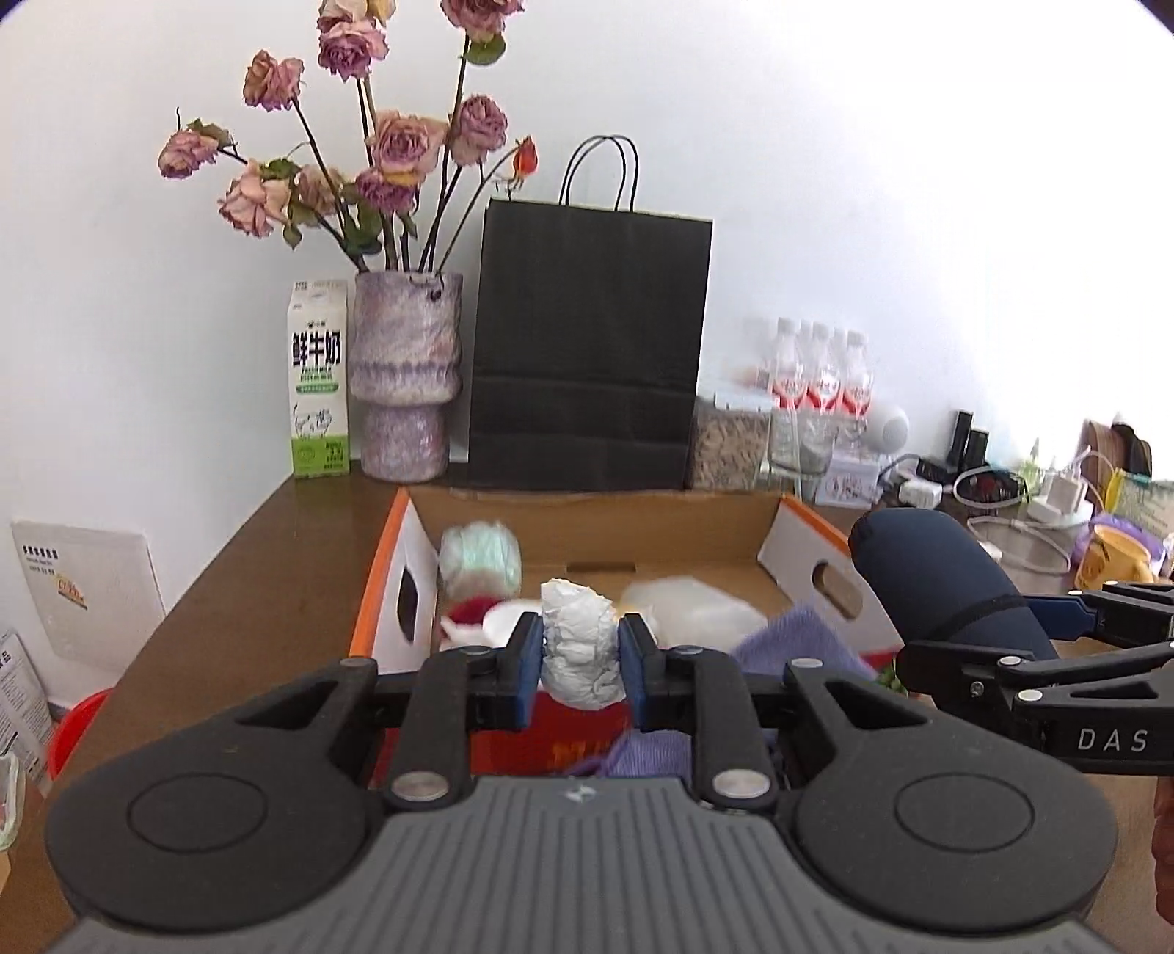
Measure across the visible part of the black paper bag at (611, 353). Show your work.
True size ≈ 24.9 cm
Endpoints: (474, 342), (699, 361)
Apparent size = √((699 − 474)² + (361 − 342)²) = 226 px
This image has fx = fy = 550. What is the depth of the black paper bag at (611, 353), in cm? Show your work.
Distance = focal length × true size / apparent size = 550 × 24.9 / 226 = 60.6 cm
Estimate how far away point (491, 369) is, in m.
0.58
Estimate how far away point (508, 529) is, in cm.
43.3
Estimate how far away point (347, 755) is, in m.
0.07
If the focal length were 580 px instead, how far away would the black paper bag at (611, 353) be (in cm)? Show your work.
Distance = focal length × true size / apparent size = 580 × 24.9 / 226 = 63.9 cm
